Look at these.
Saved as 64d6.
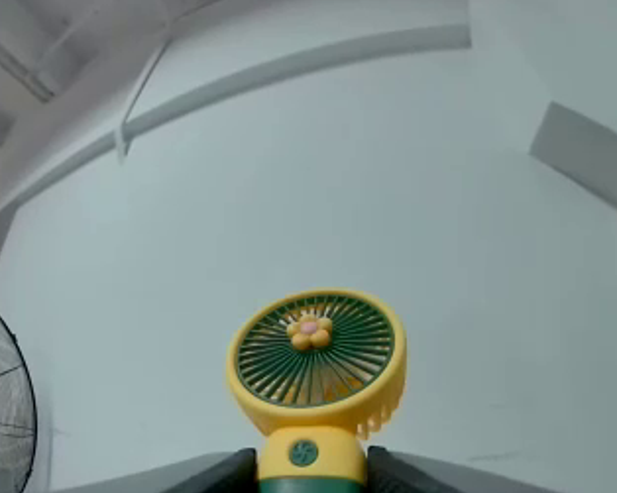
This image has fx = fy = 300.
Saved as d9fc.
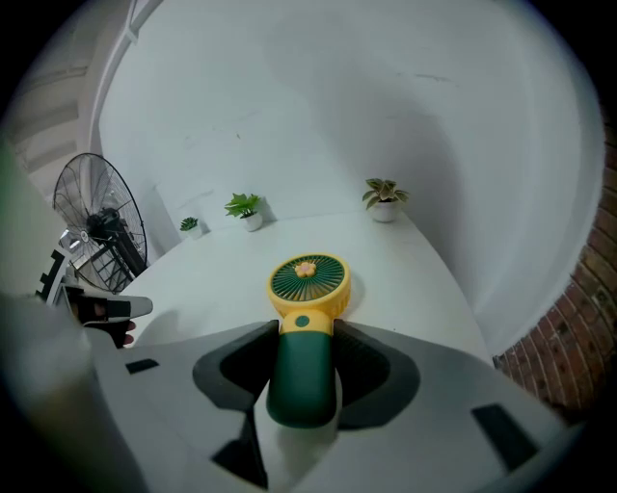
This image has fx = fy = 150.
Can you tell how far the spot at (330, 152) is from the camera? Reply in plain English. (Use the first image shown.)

That's 692 mm.

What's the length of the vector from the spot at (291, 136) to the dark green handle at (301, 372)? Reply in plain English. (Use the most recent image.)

Looks like 387 mm.

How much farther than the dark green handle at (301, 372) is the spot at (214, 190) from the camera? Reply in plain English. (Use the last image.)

It's 324 mm farther away.

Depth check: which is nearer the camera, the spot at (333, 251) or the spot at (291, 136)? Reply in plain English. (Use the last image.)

The spot at (333, 251), by the look of it.

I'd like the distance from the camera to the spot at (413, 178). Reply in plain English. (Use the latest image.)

Roughly 258 mm from the viewpoint.

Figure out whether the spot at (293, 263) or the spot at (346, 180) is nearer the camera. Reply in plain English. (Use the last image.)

The spot at (293, 263).

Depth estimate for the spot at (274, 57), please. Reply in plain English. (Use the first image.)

Estimated at 890 mm.

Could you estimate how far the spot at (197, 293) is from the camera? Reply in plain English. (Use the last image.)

206 mm from the camera.

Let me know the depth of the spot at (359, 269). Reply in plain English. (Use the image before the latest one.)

Estimated at 526 mm.

